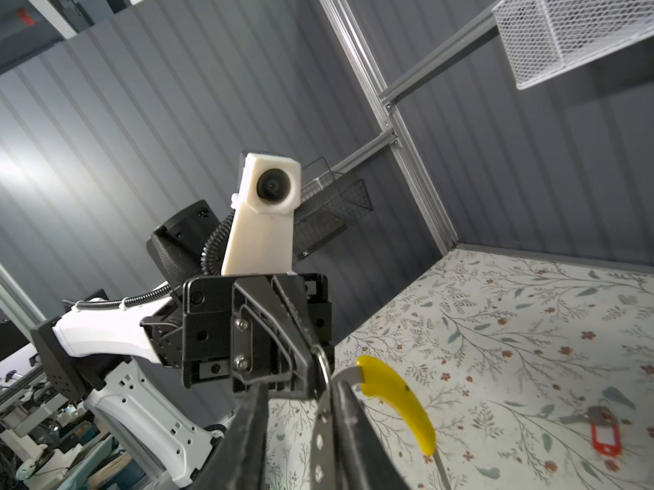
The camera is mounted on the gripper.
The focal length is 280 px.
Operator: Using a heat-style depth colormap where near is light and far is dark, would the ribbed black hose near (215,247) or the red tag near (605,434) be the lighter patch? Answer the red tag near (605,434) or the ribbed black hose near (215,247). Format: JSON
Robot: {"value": "the ribbed black hose"}
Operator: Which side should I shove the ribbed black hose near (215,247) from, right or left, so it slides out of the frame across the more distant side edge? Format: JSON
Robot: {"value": "left"}
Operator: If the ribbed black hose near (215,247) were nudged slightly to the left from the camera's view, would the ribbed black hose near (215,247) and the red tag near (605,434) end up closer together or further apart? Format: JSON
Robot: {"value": "further apart"}
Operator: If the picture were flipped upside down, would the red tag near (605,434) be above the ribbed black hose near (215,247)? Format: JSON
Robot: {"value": "yes"}
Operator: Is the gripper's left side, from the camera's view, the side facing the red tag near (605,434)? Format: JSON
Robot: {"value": "no"}
